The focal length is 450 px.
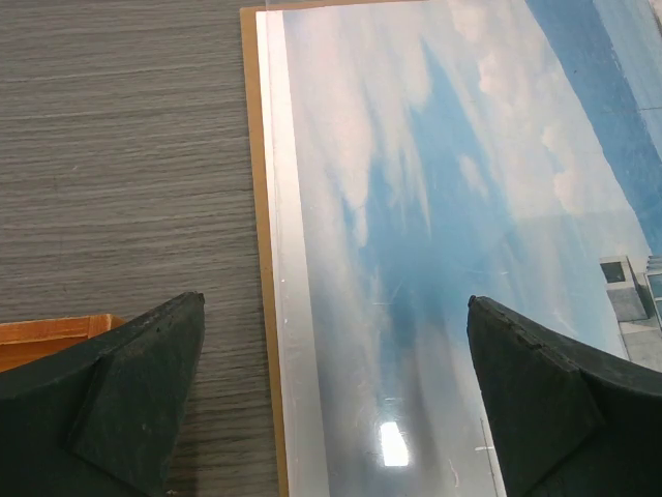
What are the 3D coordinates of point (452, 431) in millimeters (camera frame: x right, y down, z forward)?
(47, 70, 169)

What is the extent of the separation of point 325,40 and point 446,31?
6.6 centimetres

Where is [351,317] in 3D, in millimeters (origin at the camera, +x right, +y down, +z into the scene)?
(9, 28, 185)

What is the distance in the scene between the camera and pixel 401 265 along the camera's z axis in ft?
0.633

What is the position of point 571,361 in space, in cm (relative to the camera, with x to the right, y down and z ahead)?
(4.9, 2.3, 8.8)

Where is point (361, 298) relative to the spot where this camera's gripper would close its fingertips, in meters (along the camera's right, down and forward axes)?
(0.011, 0.002, 0.039)

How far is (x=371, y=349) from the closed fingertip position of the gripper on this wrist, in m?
0.041

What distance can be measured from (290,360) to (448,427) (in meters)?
0.066

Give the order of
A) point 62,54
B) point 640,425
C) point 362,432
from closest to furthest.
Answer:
point 640,425
point 362,432
point 62,54

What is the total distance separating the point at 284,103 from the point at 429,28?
0.302ft

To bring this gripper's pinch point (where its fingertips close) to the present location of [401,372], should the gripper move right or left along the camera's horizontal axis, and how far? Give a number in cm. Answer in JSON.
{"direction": "right", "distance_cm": 2.7}

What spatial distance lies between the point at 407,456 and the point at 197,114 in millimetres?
182

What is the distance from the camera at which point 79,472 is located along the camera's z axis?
0.083 meters

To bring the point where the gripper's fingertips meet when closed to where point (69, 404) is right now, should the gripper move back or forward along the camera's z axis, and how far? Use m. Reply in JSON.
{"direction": "back", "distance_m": 0.070}

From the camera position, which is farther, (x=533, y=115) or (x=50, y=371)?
(x=533, y=115)

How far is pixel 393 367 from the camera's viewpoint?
0.584 feet

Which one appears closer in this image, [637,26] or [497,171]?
[497,171]

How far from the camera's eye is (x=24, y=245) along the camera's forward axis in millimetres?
198

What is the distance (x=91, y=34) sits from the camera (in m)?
0.242

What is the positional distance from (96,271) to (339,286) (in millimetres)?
104

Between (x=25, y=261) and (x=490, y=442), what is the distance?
20.7 cm

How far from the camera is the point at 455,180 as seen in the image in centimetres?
20.8

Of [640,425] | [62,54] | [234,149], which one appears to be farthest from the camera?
[62,54]

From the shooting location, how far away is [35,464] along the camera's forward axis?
0.071m

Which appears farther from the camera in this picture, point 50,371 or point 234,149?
point 234,149

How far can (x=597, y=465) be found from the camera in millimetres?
76

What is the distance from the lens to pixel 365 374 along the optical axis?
0.177m
